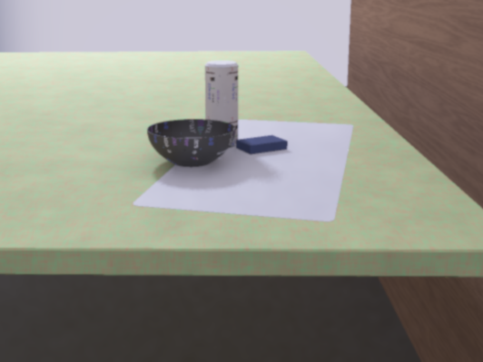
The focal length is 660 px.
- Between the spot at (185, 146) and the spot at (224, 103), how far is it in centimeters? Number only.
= 15.2
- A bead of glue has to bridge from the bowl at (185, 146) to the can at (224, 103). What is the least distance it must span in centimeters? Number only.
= 1.9
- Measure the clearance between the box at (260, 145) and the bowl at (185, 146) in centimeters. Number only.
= 3.9
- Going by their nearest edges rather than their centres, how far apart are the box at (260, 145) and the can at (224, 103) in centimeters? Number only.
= 0.5
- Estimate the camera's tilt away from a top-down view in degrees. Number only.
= 73
